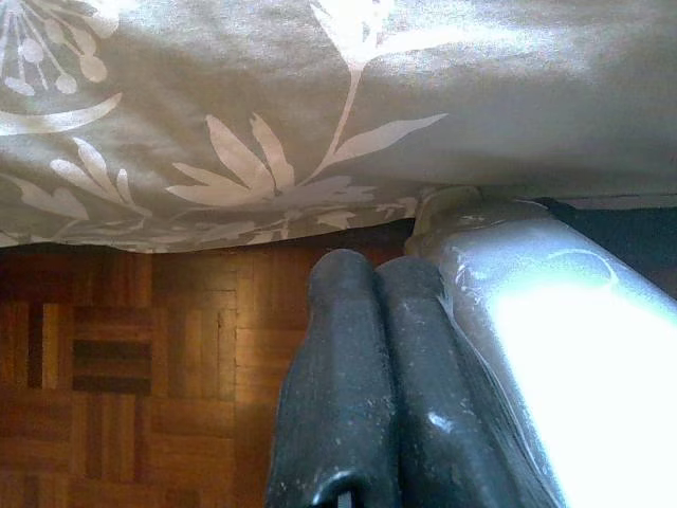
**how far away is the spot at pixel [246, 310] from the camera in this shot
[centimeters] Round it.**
60 cm

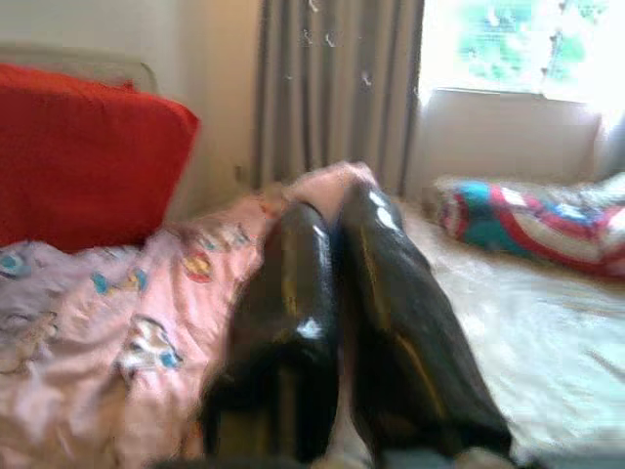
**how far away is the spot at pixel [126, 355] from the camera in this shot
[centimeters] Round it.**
58 cm

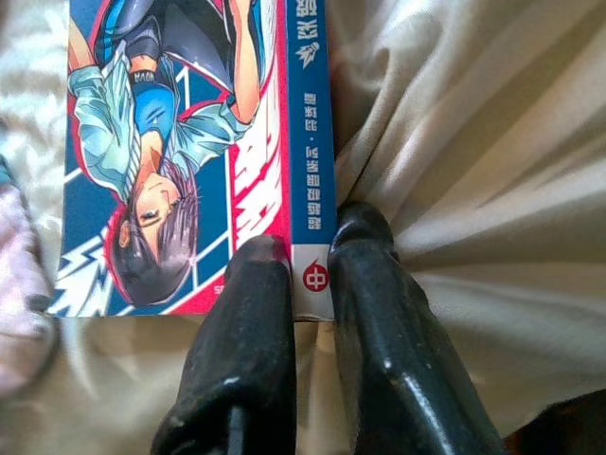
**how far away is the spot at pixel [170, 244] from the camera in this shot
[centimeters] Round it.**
15 cm

